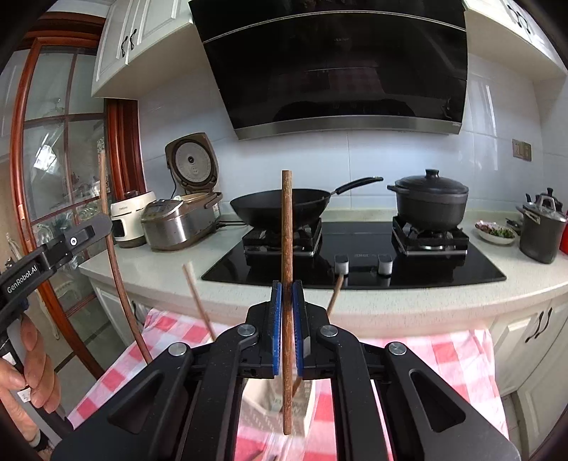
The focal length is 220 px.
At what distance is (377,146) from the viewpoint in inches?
30.43

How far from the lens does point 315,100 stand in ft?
2.124

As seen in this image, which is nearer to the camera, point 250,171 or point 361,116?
point 361,116

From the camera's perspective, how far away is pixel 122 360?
0.352m

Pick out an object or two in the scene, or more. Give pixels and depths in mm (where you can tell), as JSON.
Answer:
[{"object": "bench", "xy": [391, 298], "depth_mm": 384}, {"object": "grey pot", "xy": [541, 227]}, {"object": "wok", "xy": [276, 207]}, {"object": "lidded black pot", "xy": [430, 202], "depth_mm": 458}, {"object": "basket", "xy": [263, 397], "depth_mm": 211}]

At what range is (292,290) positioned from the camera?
0.113 meters

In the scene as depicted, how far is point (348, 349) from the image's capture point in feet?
0.221

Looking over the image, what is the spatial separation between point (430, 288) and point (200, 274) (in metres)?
0.568

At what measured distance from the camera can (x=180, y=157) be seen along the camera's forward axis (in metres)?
0.876

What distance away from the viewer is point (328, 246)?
0.645 m

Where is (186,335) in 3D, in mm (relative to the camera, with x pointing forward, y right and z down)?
(458, -242, 247)

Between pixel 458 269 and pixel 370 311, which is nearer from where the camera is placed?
pixel 370 311

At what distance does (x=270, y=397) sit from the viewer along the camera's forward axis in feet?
0.733

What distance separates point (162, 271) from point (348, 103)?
2.696 ft

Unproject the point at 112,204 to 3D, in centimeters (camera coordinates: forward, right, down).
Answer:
(76.4, -78.5, -13.6)

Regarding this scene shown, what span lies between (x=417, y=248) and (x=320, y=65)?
2.061 ft

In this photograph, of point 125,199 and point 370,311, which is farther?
point 125,199

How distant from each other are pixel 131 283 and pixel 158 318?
143mm
